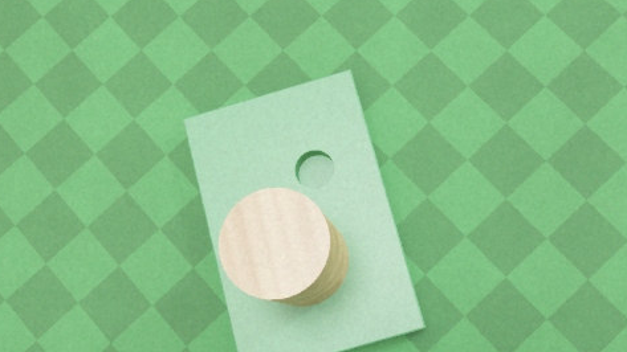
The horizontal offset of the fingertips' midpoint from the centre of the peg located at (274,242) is 5.3 centimeters.
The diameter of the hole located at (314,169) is 1.3 centimeters.
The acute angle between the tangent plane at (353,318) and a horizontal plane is 0°.
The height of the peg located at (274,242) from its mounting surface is 4.0 centimeters.
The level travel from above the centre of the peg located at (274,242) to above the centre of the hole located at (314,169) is 3.0 centimeters.
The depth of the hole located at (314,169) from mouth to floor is 0.7 centimeters.
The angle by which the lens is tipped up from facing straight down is 17°.
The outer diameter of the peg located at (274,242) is 2.9 centimeters.
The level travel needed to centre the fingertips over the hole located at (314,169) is 8.1 centimeters.
